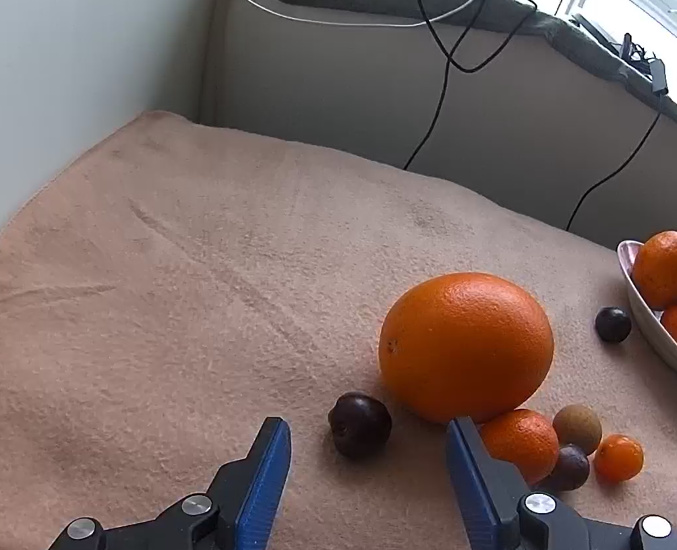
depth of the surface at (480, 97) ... 41.0 cm.
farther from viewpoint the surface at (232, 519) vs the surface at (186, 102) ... The surface at (186, 102).
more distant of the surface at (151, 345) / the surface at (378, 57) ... The surface at (378, 57).
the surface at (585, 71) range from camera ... 37.2 cm.
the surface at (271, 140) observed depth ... 32.1 cm.
